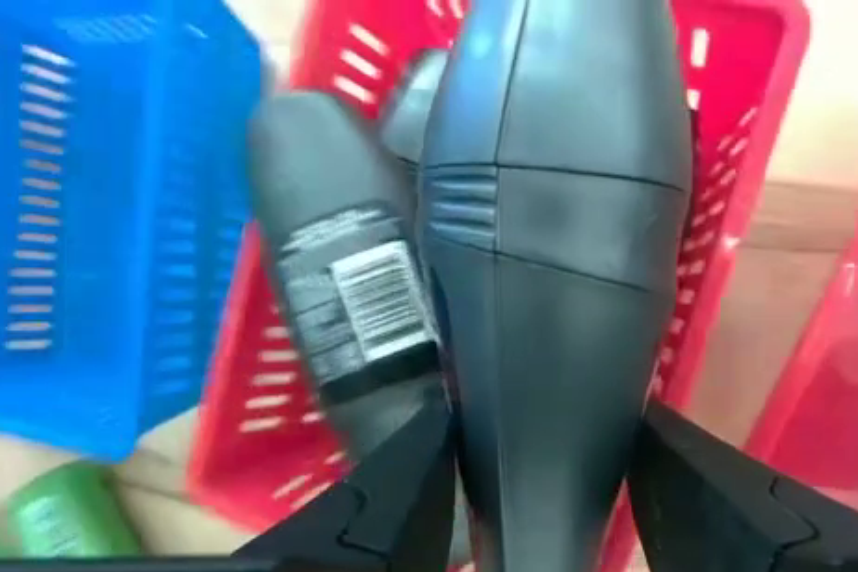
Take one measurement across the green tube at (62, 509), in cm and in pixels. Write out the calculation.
Actual size: about 4.2 cm
Endpoints: (10, 509), (119, 509)
Size in pixels = 119 - 10 = 109 px
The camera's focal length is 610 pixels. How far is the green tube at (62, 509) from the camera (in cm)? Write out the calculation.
Distance = focal length * actual size / size in pixels = 610 * 4.2 / 109 = 23.5 cm
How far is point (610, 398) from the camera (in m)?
0.079
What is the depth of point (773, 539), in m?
0.060
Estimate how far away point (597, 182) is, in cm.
7.2
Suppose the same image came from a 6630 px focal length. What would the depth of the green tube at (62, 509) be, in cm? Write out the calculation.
Distance = focal length * actual size / size in pixels = 6630 * 4.2 / 109 = 255.5 cm
